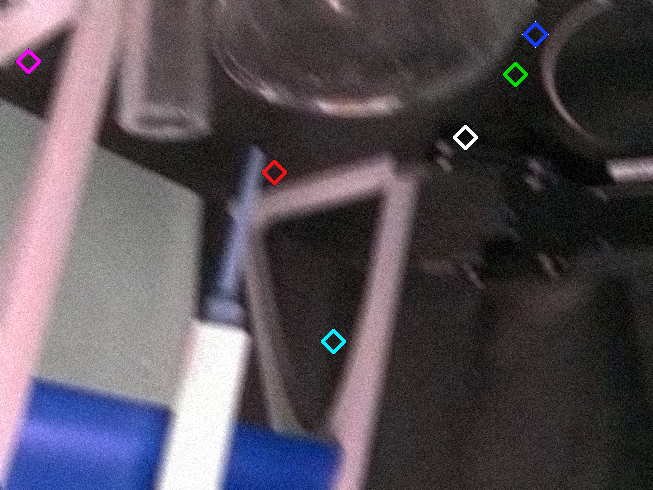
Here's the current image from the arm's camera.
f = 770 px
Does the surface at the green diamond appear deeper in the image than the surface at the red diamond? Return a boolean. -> False
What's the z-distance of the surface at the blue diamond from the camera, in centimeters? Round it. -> 44 cm.
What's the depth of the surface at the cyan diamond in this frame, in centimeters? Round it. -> 95 cm.
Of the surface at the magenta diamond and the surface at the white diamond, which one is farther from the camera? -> The surface at the magenta diamond.
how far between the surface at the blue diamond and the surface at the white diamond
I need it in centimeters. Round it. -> 10 cm.
